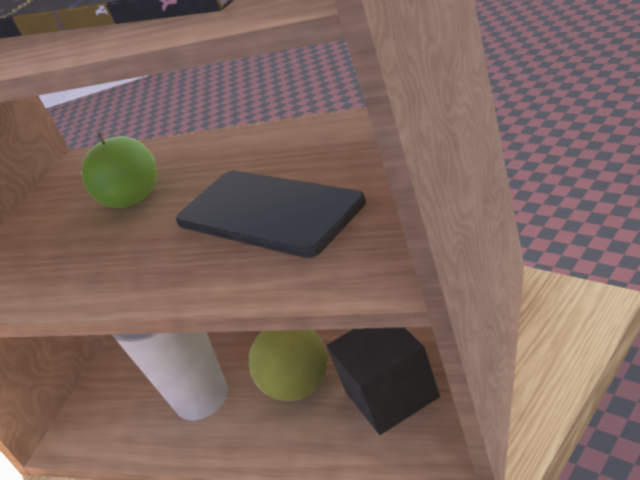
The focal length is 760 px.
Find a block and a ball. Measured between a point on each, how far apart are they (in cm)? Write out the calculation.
Block: at (384, 374), depth ≈ 56.5 cm
Ball: at (288, 363), depth ≈ 60.8 cm
Gap across the image ≈ 7.4 cm
Depth gap = 60.8 − 56.5 = 4.3 cm
Total distance = √(gap across the image² + depth gap²) = √(7.4² + 4.3²) = 8.6 cm
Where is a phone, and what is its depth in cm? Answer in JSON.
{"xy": [272, 212], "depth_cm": 54.1}
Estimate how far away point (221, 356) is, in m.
0.723
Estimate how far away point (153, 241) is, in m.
0.575
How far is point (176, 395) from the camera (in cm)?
64.2
